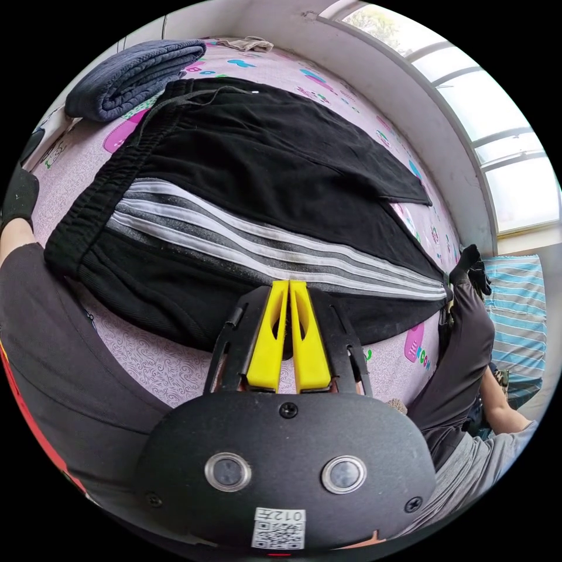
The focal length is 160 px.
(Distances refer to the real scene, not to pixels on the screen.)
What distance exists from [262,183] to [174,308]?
18.8 centimetres

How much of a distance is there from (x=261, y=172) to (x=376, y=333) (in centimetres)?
33.9

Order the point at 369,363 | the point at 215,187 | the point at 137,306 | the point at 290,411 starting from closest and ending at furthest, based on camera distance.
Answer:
1. the point at 290,411
2. the point at 137,306
3. the point at 215,187
4. the point at 369,363

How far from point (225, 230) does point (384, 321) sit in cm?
33.2

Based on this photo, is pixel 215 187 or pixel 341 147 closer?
pixel 215 187

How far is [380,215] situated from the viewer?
0.336m

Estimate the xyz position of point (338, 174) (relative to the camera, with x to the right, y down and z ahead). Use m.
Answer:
(0.102, -0.208, 0.257)

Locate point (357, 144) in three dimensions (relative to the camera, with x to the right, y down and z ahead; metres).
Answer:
(0.215, -0.407, 0.342)

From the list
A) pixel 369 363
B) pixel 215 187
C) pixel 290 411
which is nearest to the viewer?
pixel 290 411

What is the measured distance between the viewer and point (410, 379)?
0.385m

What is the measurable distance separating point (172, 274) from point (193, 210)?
0.071m

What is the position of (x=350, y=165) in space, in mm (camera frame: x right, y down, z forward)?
(154, -274, 300)

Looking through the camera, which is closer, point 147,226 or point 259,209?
point 147,226

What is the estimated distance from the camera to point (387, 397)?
318 mm

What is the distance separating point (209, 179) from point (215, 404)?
0.722ft

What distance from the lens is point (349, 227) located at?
0.907 ft

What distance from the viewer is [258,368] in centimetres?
6.7

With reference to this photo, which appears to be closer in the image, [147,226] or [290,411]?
[290,411]

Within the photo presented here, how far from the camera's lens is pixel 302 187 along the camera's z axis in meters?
0.231

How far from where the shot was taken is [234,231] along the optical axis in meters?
0.183

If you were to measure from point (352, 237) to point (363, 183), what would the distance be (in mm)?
135

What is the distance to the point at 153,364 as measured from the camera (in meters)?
0.132

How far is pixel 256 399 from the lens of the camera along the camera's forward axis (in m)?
0.050
